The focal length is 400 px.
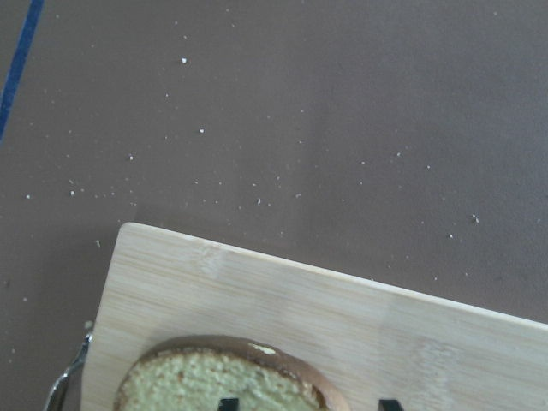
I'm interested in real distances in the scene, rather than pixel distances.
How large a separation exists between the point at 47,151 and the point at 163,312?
12.5cm

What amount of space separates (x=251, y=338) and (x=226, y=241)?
2.06 inches

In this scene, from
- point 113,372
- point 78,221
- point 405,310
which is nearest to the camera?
point 405,310

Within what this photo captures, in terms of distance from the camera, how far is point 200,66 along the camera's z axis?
0.23 meters

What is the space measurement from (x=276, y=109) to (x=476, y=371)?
15.6 centimetres

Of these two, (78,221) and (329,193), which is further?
(78,221)

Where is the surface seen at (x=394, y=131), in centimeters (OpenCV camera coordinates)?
(6.0, -3.7, 20.0)

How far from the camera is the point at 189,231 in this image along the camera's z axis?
21.7 cm

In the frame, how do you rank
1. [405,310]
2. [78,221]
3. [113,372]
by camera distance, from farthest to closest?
[78,221]
[113,372]
[405,310]

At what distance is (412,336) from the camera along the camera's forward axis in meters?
0.18

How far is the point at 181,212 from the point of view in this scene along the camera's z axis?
219mm

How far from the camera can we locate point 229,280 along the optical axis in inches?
7.61

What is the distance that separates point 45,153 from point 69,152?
1.6cm

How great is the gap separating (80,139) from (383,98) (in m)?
0.17

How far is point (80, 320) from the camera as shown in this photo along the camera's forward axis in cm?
22.4

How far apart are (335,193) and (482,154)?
0.07m

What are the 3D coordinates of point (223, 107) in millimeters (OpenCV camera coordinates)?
(-29, -54, 220)

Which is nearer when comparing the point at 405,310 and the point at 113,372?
the point at 405,310

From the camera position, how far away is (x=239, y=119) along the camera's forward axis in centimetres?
21.7

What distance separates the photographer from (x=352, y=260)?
0.20m

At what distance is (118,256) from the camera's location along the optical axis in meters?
0.21

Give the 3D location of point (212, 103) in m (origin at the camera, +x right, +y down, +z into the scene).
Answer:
(-0.035, -0.056, 0.221)

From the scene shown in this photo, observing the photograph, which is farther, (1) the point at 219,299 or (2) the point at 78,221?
(2) the point at 78,221
